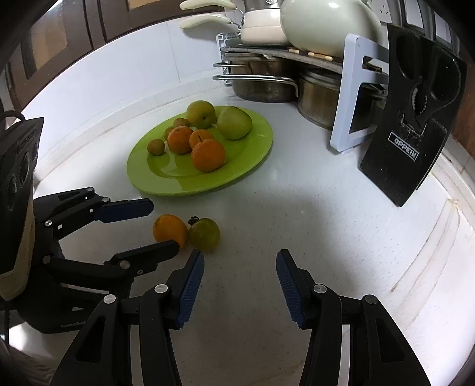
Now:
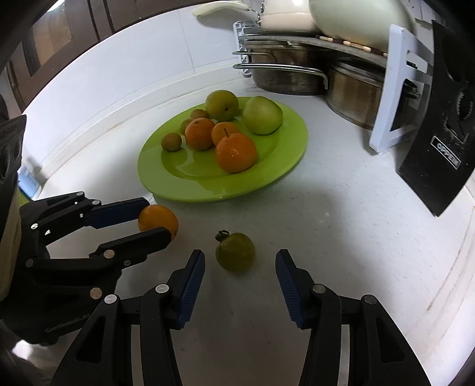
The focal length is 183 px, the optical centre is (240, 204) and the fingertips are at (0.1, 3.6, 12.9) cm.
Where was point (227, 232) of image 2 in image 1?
[197, 218]
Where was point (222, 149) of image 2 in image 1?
[196, 153]
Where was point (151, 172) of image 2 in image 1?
[138, 173]
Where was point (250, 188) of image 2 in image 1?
[218, 183]
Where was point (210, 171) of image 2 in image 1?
[188, 171]
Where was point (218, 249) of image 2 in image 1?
[190, 231]
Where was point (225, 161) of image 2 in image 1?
[198, 162]
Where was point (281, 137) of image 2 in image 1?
[250, 141]
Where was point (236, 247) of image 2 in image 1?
[204, 230]
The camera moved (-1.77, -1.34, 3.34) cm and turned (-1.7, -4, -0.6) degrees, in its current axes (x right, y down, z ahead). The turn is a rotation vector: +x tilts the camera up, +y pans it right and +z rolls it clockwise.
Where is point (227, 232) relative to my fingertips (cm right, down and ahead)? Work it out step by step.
Match in image 1: (197, 218)
Lens distortion: small
Without the rotation = (197, 218) rotated by (1.7, 4, 0.6) degrees = (210, 212)
Disparity in y = 212 − 232 = -20 px
Pixels from centre = 212 − 204 = 8 px
Depth = (focal length × move down − pixels from centre × move ahead) / disparity = (183 × (-1.34) − 8 × 3.34) / (-20) = (-245.22 − 26.72) / (-20) = -271.94 / (-20) = 13.6 cm
Right of the camera = (x − centre x) × depth / focal length = (227 − 240) × 13.6 / 183 = -1.0 cm
Down from the camera = (y − centre y) × depth / focal length = (232 − 204) × 13.6 / 183 = 2.1 cm
Offset = (right, down, depth) − fingertips = (-1.0, 2.1, 13.6) − (0.1, 3.6, 12.9) = (-1.1, -1.5, 0.7) cm
Between the fingers? maybe
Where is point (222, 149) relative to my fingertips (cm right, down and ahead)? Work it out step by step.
Match in image 1: (196, 153)
Lens distortion: too large to triangulate
Estimated depth ≈ 16.6 cm
Right of the camera = (x − centre x) × depth / focal length = (222 − 240) × 16.6 / 183 = -1.6 cm
Down from the camera = (y − centre y) × depth / focal length = (149 − 204) × 16.6 / 183 = -5.0 cm
Offset = (right, down, depth) − fingertips = (-1.6, -5.0, 16.6) − (0.1, 3.6, 12.9) = (-1.7, -8.6, 3.7) cm
Between the fingers? no
